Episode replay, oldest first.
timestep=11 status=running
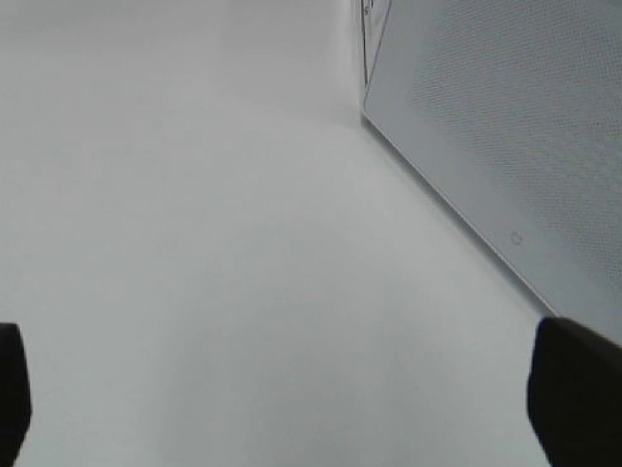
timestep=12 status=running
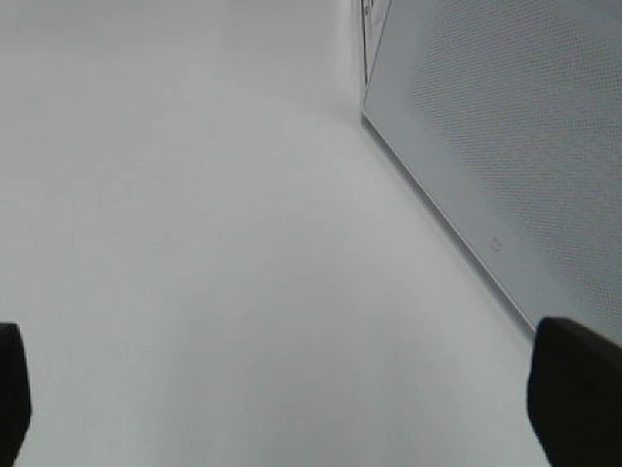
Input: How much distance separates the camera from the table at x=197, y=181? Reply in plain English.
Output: It's roughly 449 mm from the lens.
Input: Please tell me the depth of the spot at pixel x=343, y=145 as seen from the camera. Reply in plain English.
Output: 498 mm or so.
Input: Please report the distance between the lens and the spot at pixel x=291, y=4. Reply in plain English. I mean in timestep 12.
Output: Somewhere near 630 mm.
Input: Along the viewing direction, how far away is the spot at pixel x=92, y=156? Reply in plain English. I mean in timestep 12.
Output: The camera is 452 mm from the spot at pixel x=92, y=156.
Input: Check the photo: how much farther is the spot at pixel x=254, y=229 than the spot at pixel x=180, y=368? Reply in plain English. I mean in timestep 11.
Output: By about 74 mm.
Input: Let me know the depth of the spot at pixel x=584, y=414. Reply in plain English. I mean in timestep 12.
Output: About 107 mm from the camera.
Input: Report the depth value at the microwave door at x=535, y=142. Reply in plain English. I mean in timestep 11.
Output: That's 362 mm.
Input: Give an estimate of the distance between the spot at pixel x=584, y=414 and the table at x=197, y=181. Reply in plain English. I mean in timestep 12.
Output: Roughly 371 mm in a straight line.
